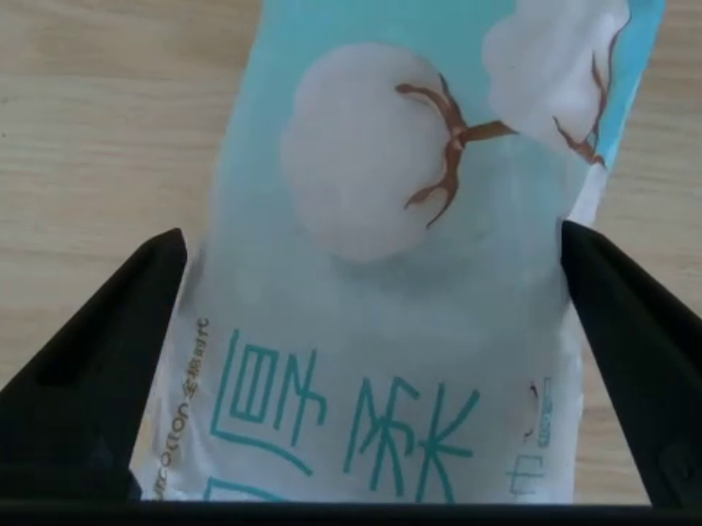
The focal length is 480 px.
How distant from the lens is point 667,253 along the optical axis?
18.7cm

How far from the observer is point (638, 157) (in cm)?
19.2

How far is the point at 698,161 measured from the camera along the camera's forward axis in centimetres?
19.3

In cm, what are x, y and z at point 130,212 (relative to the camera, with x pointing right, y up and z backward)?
(-8.4, 1.9, -18.1)

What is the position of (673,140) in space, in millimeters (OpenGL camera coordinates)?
(127, 48, -194)

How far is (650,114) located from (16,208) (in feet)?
0.82

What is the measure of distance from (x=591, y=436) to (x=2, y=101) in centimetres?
26.0

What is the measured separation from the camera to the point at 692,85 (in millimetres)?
196

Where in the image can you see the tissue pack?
[399,292]

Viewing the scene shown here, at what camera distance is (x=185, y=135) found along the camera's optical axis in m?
0.18

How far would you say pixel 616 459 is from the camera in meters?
0.18

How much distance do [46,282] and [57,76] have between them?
8.3 centimetres

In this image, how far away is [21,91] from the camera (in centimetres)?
18.7

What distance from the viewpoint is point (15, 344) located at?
175 mm

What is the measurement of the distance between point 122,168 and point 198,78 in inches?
1.83
